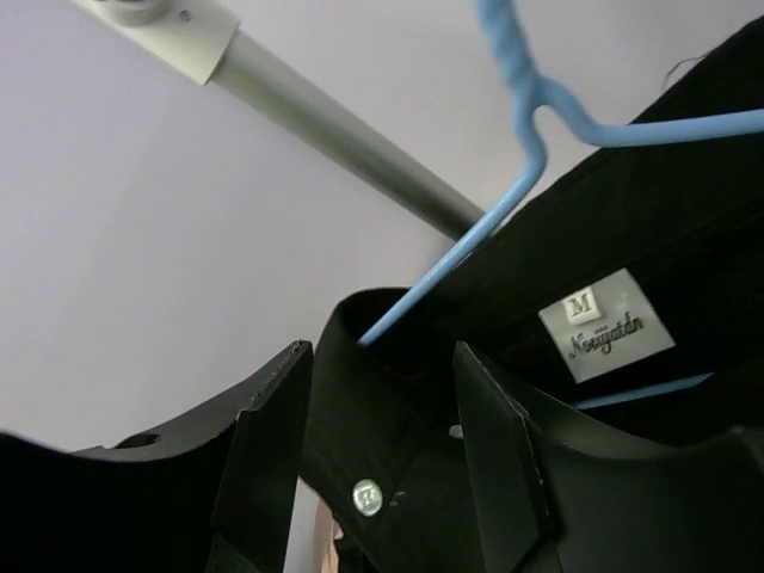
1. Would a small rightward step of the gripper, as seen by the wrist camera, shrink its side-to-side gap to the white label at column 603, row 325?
yes
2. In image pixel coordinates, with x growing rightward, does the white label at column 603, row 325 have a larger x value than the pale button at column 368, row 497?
yes
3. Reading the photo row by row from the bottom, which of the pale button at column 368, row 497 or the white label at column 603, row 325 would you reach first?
the pale button
